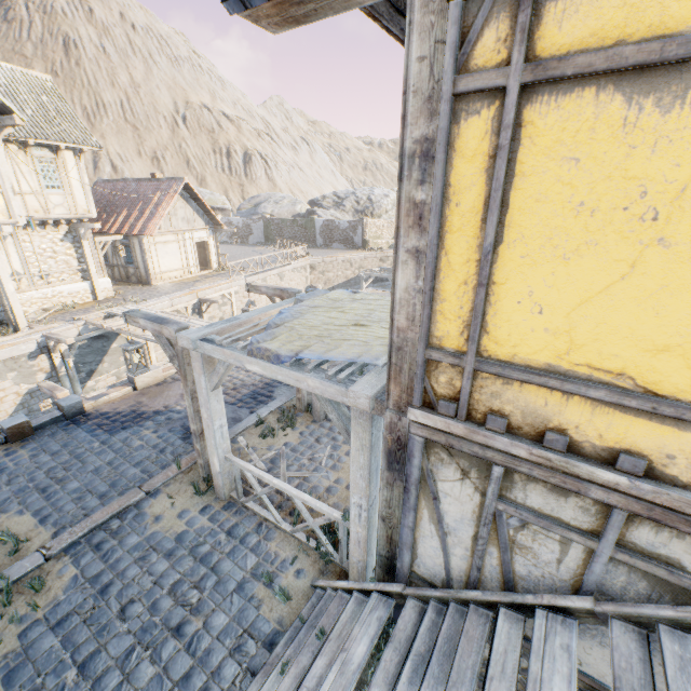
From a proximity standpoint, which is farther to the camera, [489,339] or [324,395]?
[324,395]

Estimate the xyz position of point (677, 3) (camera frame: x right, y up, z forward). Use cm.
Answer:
(150, 155, 156)

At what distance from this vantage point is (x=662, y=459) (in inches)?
85.0

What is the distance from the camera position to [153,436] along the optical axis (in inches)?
296

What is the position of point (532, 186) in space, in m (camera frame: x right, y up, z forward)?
(1.12, 0.95, 2.07)

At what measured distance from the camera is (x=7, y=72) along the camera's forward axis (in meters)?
14.5

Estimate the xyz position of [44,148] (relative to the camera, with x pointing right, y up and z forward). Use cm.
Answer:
(-1276, 836, 1466)

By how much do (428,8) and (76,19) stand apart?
102799 millimetres

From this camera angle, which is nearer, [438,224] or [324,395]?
[438,224]

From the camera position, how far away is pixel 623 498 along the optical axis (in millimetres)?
2279

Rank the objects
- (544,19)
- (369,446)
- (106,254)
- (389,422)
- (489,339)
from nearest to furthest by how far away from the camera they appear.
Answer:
(544,19), (489,339), (389,422), (369,446), (106,254)

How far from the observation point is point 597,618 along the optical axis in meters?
2.52

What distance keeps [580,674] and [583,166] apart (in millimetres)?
3967

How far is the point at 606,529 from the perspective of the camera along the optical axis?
242 cm

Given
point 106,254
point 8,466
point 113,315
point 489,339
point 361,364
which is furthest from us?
point 106,254

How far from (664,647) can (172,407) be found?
9.01 meters

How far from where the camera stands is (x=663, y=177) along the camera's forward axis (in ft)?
5.79

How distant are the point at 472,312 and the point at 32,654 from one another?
19.6ft

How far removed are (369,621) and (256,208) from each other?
1812 inches

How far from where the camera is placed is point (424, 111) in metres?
2.26

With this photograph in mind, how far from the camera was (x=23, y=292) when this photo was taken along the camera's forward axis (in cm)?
1517

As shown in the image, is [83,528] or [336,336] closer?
[336,336]

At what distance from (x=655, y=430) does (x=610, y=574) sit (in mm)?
1233
